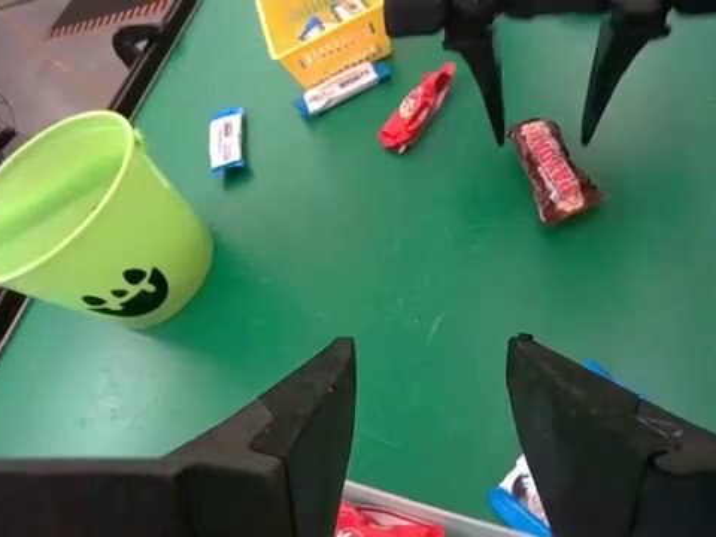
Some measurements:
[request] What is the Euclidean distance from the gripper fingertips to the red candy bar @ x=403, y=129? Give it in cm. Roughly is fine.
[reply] 31
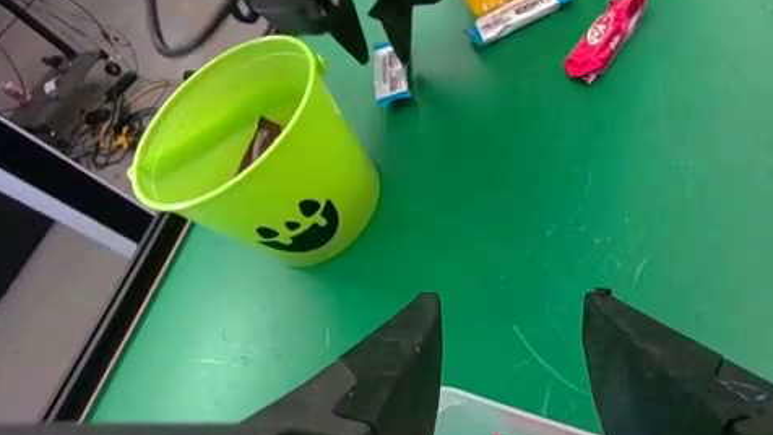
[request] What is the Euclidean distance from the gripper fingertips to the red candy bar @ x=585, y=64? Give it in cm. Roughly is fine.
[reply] 32
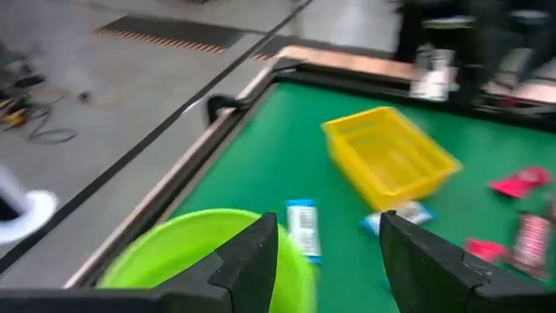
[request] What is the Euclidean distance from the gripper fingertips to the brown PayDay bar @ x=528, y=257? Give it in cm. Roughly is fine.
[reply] 34
